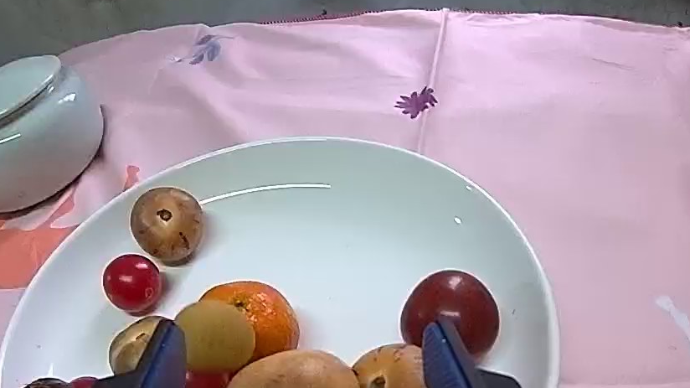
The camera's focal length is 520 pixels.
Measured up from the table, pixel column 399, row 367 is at 1.6 inches.
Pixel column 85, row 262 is 0.7 inches above the table.
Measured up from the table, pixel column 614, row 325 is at 0.0 inches.
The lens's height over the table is 8.1 inches.
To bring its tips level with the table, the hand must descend 3.6 inches.
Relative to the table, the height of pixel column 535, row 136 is 0.0 inches.
